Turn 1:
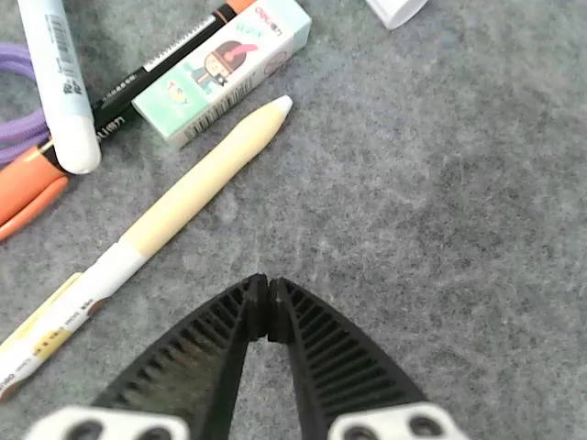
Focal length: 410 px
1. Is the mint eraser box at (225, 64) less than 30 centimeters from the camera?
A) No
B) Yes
B
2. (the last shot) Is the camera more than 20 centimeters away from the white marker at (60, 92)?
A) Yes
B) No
B
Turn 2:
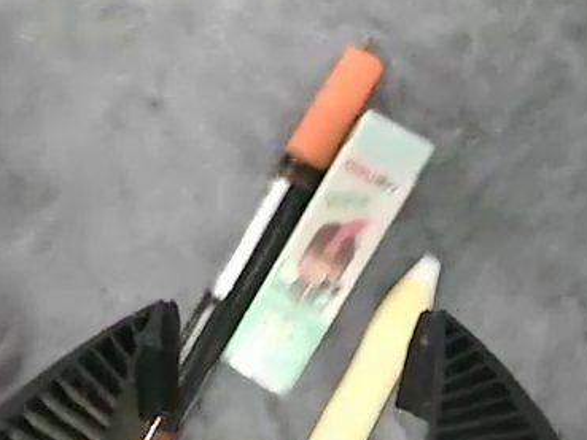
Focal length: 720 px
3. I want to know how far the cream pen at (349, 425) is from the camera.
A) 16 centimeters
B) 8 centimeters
A
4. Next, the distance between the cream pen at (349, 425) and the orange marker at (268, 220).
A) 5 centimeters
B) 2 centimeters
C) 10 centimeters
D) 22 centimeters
A
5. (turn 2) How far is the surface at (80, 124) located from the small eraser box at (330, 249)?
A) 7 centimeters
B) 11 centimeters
A
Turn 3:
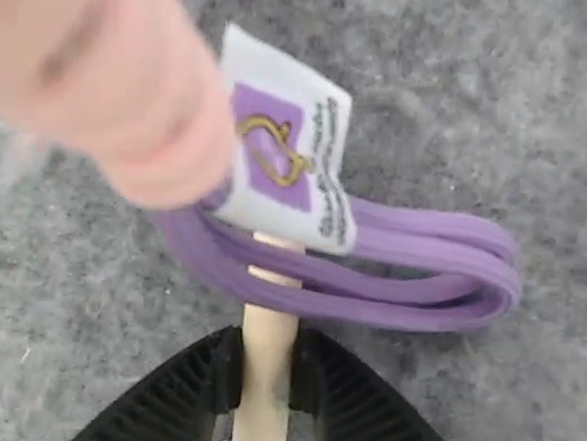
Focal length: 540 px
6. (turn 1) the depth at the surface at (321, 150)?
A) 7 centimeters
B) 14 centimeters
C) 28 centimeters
B
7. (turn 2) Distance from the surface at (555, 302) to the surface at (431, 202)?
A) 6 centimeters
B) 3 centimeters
B
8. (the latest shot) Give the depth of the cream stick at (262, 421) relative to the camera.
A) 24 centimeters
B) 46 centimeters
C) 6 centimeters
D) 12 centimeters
D
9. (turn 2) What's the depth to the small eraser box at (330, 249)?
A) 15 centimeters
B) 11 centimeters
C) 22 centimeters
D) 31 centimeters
A
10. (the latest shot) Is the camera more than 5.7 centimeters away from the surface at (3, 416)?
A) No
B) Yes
B
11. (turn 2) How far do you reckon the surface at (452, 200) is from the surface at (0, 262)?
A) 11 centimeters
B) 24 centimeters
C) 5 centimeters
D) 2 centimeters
A
